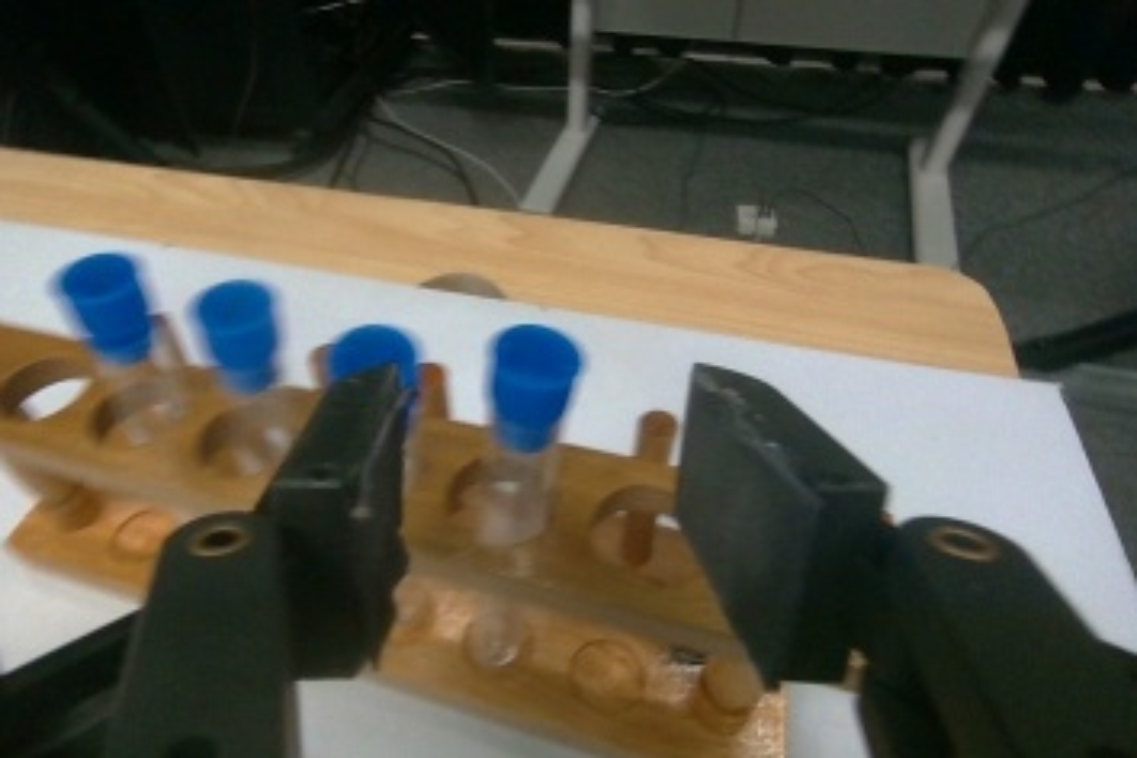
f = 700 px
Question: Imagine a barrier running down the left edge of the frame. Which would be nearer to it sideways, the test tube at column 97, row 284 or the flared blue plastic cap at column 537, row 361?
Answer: the test tube

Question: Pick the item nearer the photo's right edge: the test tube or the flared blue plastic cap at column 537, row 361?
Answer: the flared blue plastic cap

